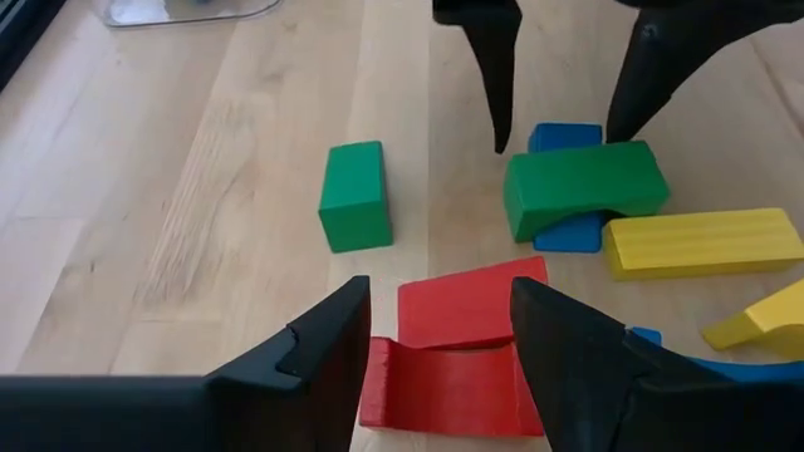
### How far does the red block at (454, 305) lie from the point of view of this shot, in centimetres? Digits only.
16.6

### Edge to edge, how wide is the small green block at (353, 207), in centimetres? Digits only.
2.9

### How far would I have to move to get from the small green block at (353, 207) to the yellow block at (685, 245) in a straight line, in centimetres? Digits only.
14.0

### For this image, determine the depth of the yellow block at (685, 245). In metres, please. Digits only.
0.166

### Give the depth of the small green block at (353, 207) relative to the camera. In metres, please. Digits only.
0.180

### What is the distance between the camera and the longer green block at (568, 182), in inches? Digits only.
6.7

